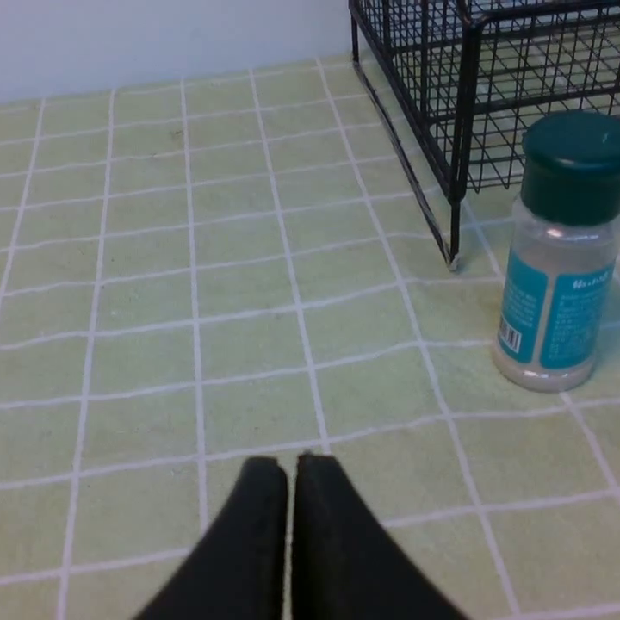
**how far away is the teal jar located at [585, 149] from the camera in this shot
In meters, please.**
Roughly 0.248 m.

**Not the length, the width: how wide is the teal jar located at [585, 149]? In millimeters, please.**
About 35 mm.

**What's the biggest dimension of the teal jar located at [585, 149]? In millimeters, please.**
106 mm end to end.

